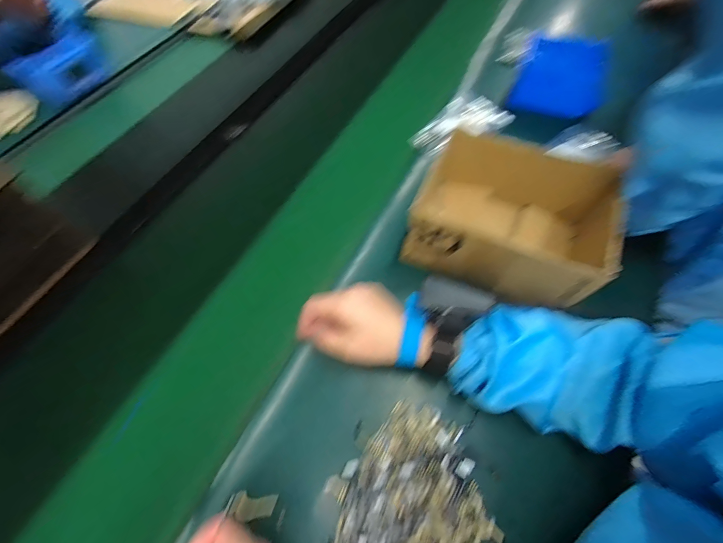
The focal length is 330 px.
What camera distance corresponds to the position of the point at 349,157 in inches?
19.35

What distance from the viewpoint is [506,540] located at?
0.951 feet

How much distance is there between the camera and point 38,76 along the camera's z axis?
2.024 ft

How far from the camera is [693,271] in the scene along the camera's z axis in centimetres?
38.6

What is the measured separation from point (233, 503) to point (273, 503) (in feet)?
0.111

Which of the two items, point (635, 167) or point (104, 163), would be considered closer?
point (635, 167)

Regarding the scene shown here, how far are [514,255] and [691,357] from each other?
14.8 cm

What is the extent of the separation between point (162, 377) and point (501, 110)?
0.650 metres

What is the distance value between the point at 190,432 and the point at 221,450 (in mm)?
40

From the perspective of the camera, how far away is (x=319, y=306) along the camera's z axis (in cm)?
34.5

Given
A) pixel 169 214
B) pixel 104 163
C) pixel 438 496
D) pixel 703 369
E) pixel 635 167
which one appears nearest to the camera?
pixel 703 369

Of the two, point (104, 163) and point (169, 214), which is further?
point (104, 163)

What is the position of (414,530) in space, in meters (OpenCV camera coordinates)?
(0.046, 0.223, 0.286)

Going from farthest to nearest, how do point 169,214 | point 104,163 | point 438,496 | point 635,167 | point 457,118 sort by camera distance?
point 104,163, point 457,118, point 169,214, point 635,167, point 438,496

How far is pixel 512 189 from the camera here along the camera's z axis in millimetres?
448

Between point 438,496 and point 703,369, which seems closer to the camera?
point 703,369

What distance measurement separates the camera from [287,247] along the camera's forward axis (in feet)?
1.497

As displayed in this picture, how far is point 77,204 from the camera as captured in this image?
59.3 cm

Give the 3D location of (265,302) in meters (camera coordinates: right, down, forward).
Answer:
(-0.125, 0.041, 0.432)

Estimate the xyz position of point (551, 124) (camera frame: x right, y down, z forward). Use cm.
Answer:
(33.3, -25.7, 58.1)

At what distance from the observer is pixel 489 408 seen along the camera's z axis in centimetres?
31.6

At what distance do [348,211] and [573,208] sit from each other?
0.294 m

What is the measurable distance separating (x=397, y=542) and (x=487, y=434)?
126 millimetres
